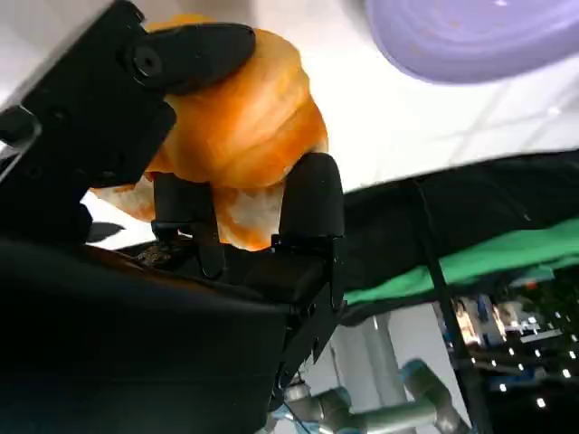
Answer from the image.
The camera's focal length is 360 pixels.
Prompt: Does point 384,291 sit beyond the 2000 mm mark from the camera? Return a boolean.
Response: false

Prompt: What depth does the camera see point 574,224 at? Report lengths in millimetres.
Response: About 730 mm.

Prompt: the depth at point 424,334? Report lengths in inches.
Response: 62.4 in or so.

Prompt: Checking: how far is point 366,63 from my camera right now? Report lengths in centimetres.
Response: Somewhere near 22.6 cm.

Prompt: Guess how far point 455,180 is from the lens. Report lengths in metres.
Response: The depth is 0.721 m.

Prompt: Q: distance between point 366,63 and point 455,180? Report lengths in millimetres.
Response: I'd say 574 mm.

